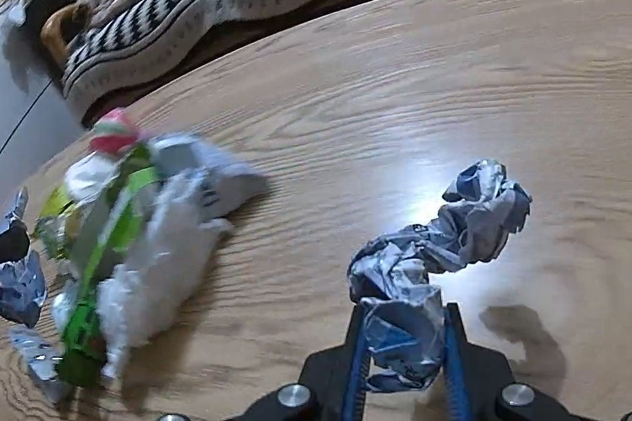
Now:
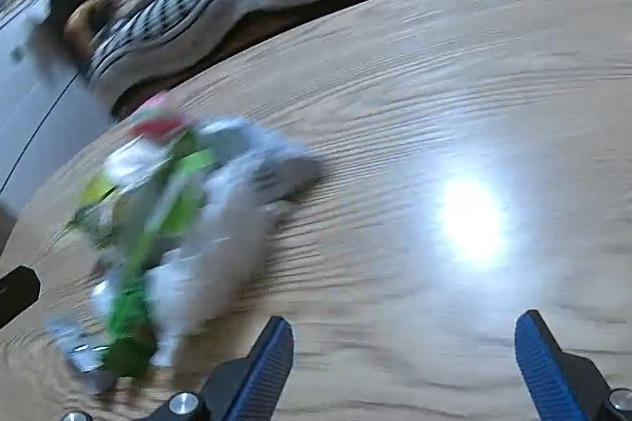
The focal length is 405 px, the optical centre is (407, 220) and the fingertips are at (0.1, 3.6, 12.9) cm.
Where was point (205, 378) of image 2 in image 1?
[151, 390]
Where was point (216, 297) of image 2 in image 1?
[160, 311]
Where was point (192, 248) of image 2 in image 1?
[137, 263]
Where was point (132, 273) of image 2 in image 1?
[86, 285]
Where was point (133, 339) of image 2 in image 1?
[82, 351]
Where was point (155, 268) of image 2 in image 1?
[106, 281]
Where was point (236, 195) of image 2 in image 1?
[179, 212]
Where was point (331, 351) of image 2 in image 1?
[263, 366]
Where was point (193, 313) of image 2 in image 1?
[139, 327]
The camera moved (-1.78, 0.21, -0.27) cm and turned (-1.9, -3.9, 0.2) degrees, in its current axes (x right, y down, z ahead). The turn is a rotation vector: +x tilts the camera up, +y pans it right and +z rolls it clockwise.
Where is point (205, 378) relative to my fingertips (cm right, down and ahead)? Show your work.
Match in image 1: (151, 390)
Lens distortion: too large to triangulate
Estimated depth ≈ 19.7 cm
Right of the camera ≈ -11.5 cm
Down from the camera ≈ 9.0 cm
Offset = (right, down, depth) − fingertips = (-11.5, 9.0, 19.7) − (0.1, 3.6, 12.9) = (-11.6, 5.4, 6.8) cm
If I closed now, would that point be between the fingertips? no
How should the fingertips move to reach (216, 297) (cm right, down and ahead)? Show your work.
Match in image 1: (160, 311)
Lens distortion: too large to triangulate
Estimated depth ≈ 21.5 cm
Right of the camera ≈ -11.2 cm
Down from the camera ≈ 4.5 cm
Offset = (right, down, depth) − fingertips = (-11.2, 4.5, 21.5) − (0.1, 3.6, 12.9) = (-11.3, 0.9, 8.6) cm
If I closed now, would that point be between the fingertips? no
